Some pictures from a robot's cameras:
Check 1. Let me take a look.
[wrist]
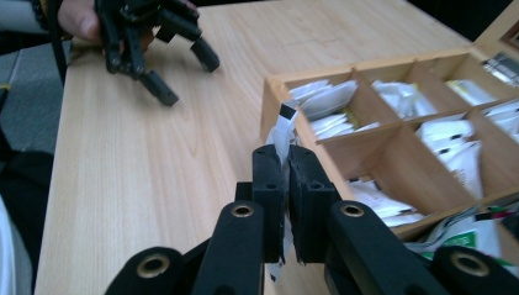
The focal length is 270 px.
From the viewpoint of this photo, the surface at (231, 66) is 35.8 centimeters away.
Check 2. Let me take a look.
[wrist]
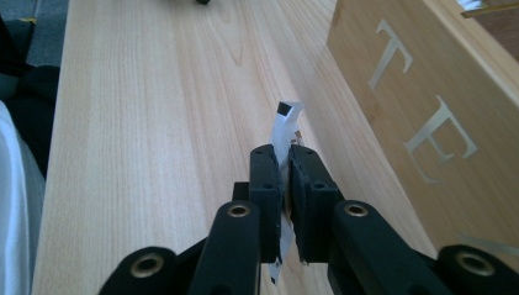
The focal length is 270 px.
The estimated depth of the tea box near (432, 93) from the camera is 11.4 centimeters.
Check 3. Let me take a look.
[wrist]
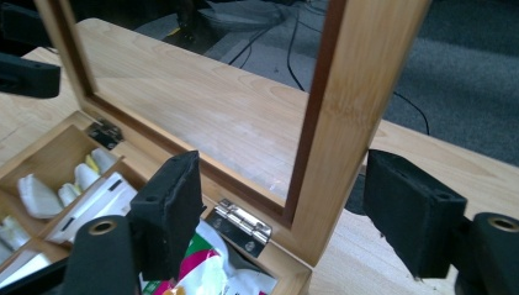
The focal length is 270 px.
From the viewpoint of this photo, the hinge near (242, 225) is 15.5 centimeters away.
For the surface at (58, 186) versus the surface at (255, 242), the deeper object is the surface at (58, 186).
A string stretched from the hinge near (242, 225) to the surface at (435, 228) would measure 10.6 centimeters.
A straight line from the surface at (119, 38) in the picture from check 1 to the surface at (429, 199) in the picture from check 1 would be 31.2 centimeters long.
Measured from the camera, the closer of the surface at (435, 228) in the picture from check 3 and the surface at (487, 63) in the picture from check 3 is the surface at (435, 228) in the picture from check 3.
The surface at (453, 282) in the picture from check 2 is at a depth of 5.0 centimeters.
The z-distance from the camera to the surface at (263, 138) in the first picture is 27.1 centimeters.
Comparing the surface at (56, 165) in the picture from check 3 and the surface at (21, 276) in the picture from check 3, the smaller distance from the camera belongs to the surface at (21, 276) in the picture from check 3.
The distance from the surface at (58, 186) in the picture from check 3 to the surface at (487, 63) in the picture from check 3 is 159.8 centimeters.
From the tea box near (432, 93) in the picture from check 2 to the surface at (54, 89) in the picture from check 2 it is 30.2 centimeters.
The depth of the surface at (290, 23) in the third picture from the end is 44.5 centimeters.
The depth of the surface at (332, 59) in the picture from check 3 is 7.0 centimeters.
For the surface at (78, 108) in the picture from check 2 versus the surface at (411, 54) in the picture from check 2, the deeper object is the surface at (78, 108) in the picture from check 2.
